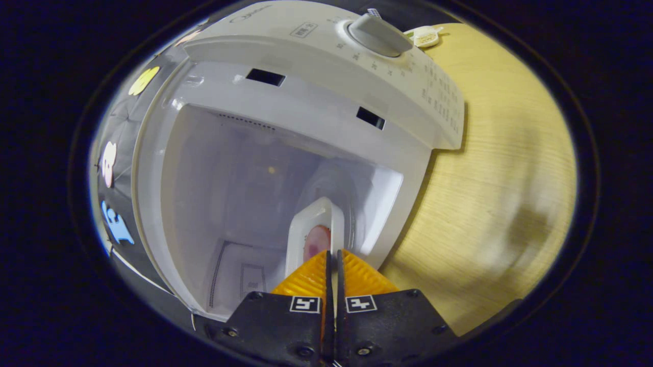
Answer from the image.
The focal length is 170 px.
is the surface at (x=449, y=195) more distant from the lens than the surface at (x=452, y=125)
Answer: Yes.
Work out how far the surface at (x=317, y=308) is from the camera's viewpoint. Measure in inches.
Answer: 2.1 inches.
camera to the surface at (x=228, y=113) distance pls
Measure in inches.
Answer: 3.2 inches.
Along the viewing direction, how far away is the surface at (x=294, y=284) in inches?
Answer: 3.2 inches.
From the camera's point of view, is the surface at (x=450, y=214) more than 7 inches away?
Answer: No.
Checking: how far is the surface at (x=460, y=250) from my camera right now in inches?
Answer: 3.8 inches.
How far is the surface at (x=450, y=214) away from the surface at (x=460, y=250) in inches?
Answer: 1.5 inches.
